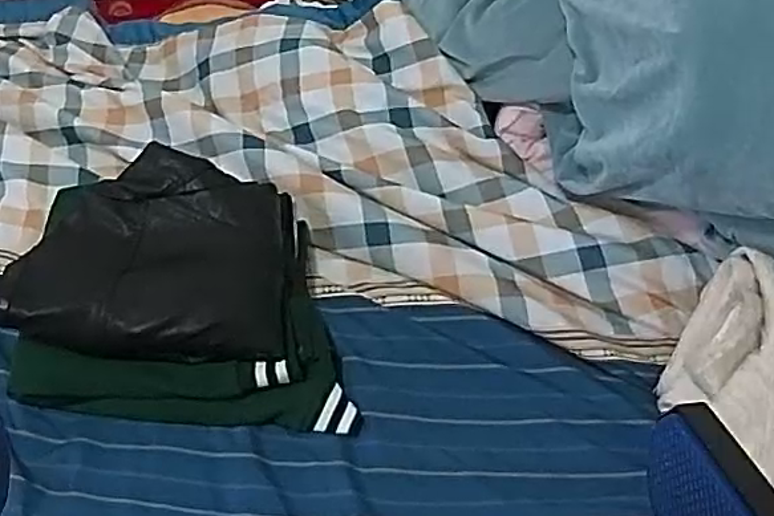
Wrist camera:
If the image is split into two equal columns numbered 0 and 1 from the right, which holds the folded dark green garment located at (187, 389), column 1 or column 0?
A: column 0
B: column 1
B

With col = 1 - int(2 * x / width), which index would the folded dark green garment located at (187, 389) get, column 0 or column 1?
A: column 0
B: column 1
B

